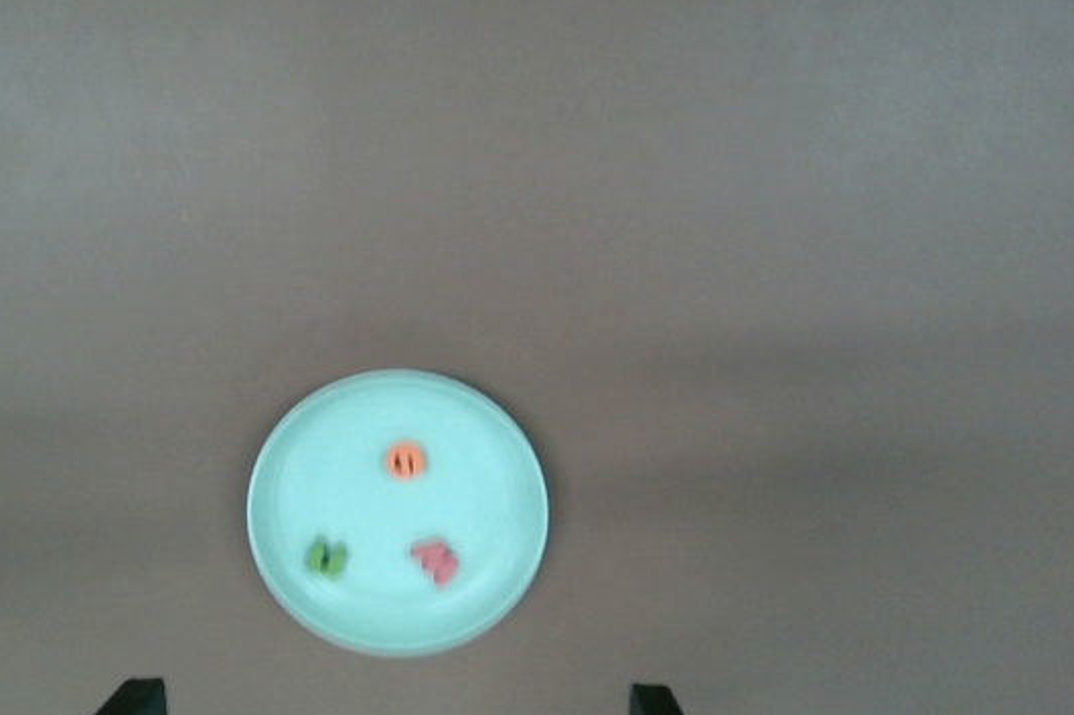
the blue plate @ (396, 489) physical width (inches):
8
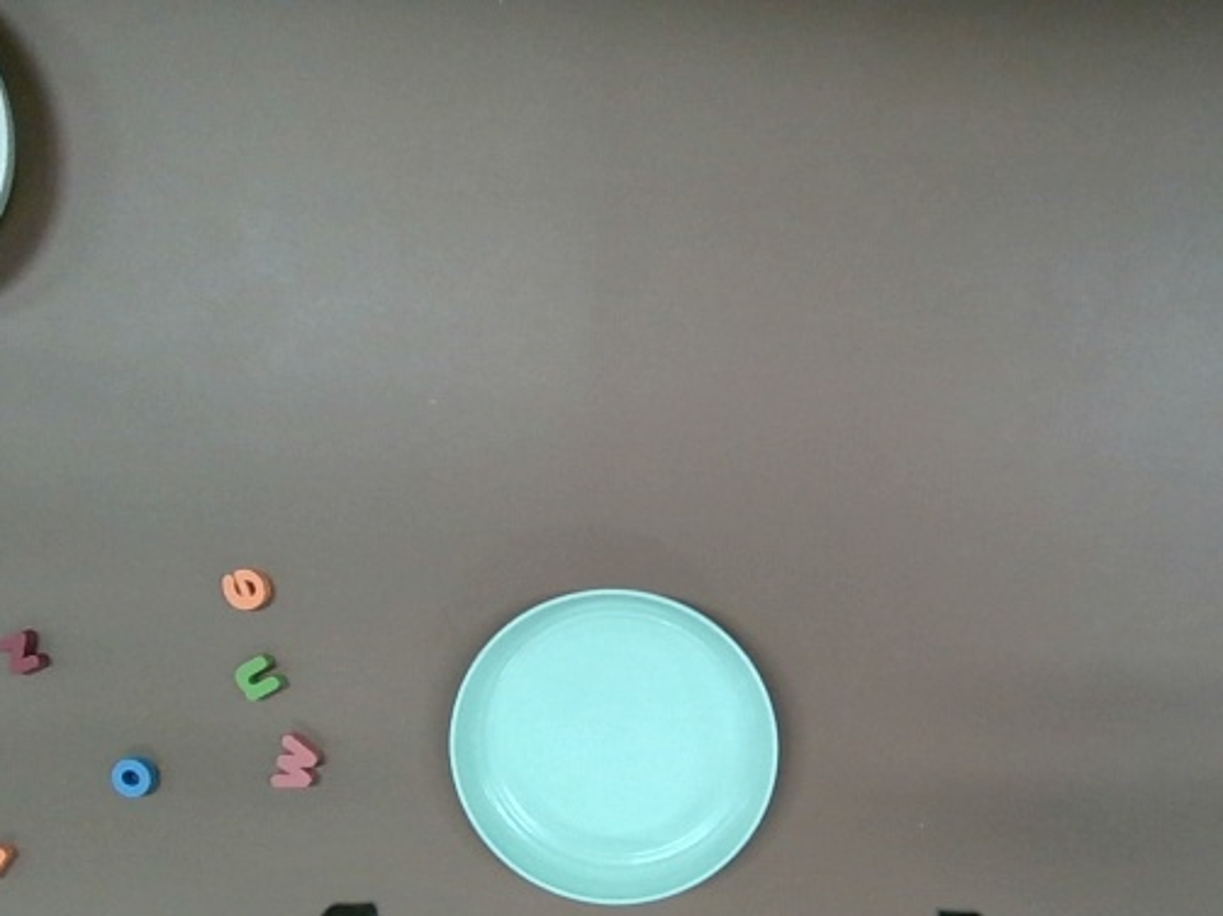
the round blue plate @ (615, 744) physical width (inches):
8
